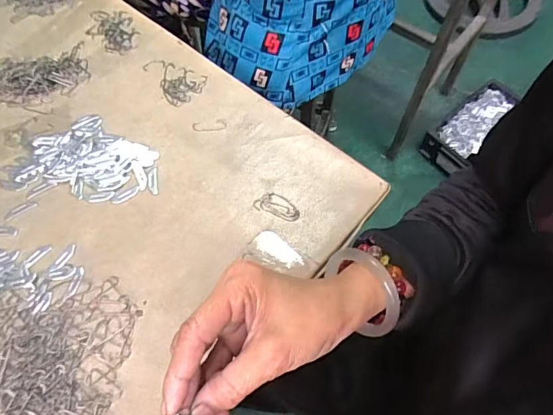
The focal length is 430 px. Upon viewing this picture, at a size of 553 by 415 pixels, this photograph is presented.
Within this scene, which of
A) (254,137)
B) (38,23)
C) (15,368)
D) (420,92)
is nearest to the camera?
(15,368)

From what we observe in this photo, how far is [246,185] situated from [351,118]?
108.8 centimetres

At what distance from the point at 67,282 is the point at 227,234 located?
173 millimetres

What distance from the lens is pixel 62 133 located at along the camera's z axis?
53.1cm

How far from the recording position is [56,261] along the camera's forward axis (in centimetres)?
45.9

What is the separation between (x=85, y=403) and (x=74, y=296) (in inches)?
4.16

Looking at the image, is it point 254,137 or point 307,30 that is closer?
point 254,137

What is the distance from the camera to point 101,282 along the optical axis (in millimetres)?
451

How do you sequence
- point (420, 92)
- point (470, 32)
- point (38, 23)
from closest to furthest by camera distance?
1. point (38, 23)
2. point (420, 92)
3. point (470, 32)

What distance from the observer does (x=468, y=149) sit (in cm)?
133.2

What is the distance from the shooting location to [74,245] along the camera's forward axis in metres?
0.468

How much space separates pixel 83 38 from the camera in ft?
2.011

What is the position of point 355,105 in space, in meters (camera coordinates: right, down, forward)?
(0.279, -0.361, 1.526)

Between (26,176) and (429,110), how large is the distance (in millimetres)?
1327

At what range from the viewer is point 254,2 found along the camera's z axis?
2.127 ft

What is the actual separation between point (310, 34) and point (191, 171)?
31.3 centimetres

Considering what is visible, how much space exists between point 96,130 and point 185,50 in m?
0.169

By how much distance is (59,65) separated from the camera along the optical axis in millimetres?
578

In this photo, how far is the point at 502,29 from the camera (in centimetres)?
172.3

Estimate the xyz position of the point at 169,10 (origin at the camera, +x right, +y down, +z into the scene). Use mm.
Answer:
(-199, -367, 806)

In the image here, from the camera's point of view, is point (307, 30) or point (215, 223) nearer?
point (215, 223)

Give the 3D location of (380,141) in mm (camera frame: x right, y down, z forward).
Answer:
(366, -230, 1515)

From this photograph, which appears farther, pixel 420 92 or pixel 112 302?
pixel 420 92
